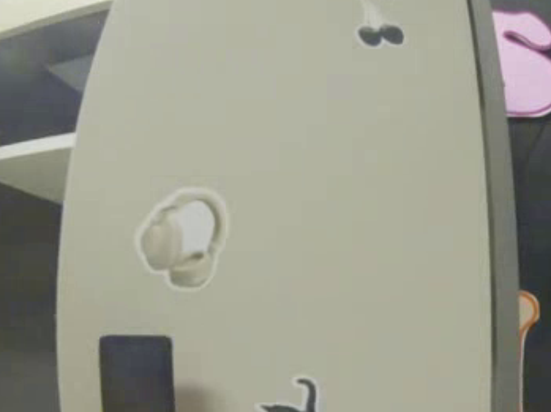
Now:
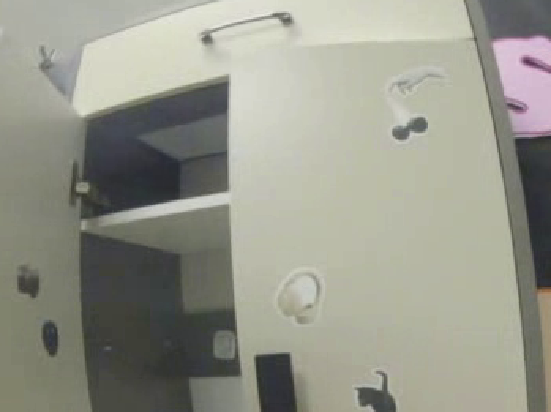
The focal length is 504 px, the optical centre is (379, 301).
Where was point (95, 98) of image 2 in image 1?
[6, 19]
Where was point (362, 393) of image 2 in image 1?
out of view
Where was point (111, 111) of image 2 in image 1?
[19, 31]
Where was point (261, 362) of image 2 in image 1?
[116, 337]
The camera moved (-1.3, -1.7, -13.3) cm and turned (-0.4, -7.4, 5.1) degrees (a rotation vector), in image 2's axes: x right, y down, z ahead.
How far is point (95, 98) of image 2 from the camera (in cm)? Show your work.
Same point in image 1: (6, 19)
Lens distortion: too large to triangulate
Estimated depth ≈ 52.3 cm
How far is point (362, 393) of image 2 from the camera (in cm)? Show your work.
Same point in image 1: out of view, so can't triangulate
Estimated depth ≈ 44.2 cm
